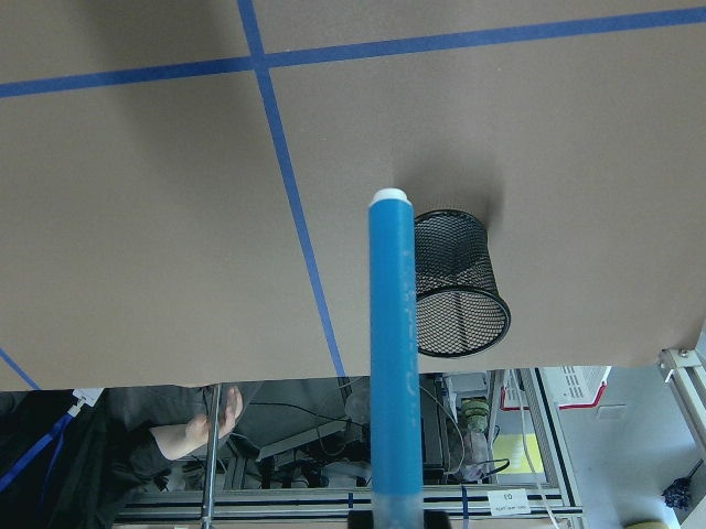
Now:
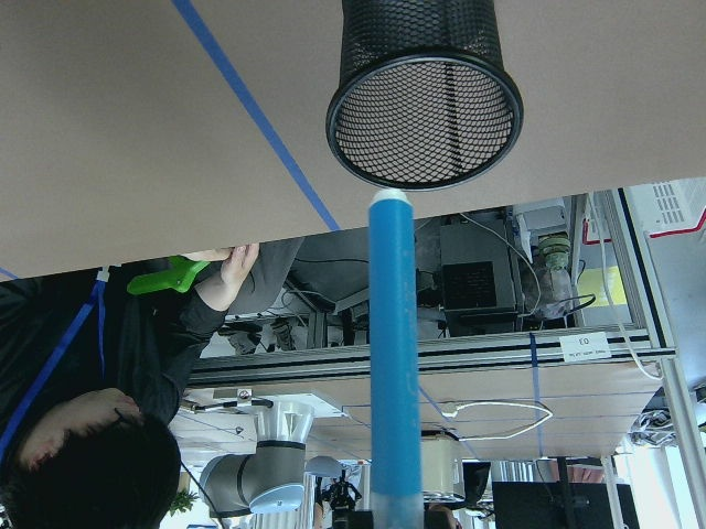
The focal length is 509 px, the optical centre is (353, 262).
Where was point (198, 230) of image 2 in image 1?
[229, 364]
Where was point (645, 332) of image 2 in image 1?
[558, 491]
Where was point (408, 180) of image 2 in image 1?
[434, 350]
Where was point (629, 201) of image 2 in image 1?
[542, 374]
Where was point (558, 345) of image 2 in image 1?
[486, 499]
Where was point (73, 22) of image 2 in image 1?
[224, 221]
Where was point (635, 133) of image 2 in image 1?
[560, 333]
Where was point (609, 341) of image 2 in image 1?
[529, 497]
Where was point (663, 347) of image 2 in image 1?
[573, 506]
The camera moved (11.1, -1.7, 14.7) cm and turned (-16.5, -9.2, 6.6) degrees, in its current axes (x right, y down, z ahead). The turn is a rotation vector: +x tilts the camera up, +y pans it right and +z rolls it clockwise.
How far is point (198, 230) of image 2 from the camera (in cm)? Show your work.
In image 1: (229, 364)
Lens distortion: small
Corrected for the turn = (229, 364) rotated by (16.5, 9.2, -6.6) degrees = (318, 224)
Disparity in x = 318 - 198 = 120 px
Pixels from centre = 318 - 353 = -35 px
Depth = (focal length * move right - pixels from centre * move ahead) / disparity = (509 * 11.1 - (-35) * 14.7) / 120 = (5649.9 - (-514.5)) / 120 = 6164.4 / 120 = 51.4 cm
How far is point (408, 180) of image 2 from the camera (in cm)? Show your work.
In image 1: (434, 350)
Lens distortion: small
Corrected for the turn = (434, 350) rotated by (16.5, 9.2, -6.6) degrees = (522, 188)
Disparity in x = 522 - 408 = 114 px
Pixels from centre = 522 - 353 = 169 px
Depth = (focal length * move right - pixels from centre * move ahead) / disparity = (509 * 11.1 - 169 * 14.7) / 114 = (5649.9 - 2484.3) / 114 = 3165.6 / 114 = 27.8 cm
